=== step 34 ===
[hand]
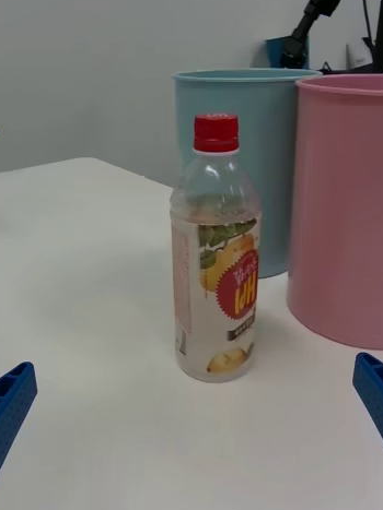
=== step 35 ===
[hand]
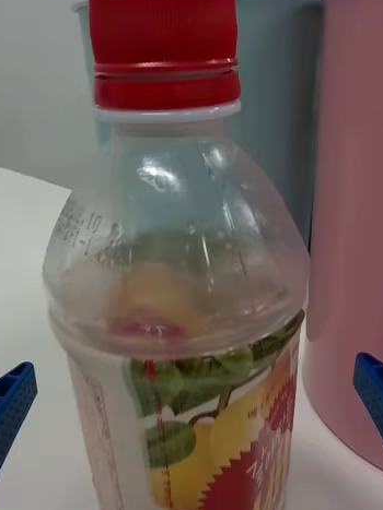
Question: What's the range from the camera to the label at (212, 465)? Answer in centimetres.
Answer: roughly 10.2cm

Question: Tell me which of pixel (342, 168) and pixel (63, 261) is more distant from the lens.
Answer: pixel (342, 168)

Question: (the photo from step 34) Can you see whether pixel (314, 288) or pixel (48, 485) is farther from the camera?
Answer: pixel (314, 288)

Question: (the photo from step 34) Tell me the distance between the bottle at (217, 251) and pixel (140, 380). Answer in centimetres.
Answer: roughly 13.4cm

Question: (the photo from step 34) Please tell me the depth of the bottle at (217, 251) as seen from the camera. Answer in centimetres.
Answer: roughly 30.1cm

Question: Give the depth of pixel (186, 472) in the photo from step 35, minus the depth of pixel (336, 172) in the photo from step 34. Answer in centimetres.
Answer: -23.2cm

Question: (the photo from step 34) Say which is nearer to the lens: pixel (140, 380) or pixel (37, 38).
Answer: pixel (140, 380)

